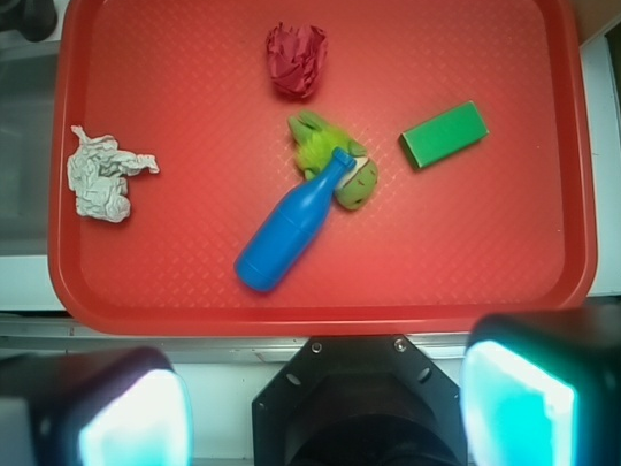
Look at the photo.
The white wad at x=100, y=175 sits 26.5 centimetres from the camera.
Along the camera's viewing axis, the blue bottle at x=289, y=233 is 24.7 centimetres out.
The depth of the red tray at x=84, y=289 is 27.0 centimetres.
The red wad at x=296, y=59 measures 3.8 centimetres across.
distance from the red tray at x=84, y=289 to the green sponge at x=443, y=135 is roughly 28.6 centimetres
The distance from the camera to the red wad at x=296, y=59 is 25.3 centimetres.
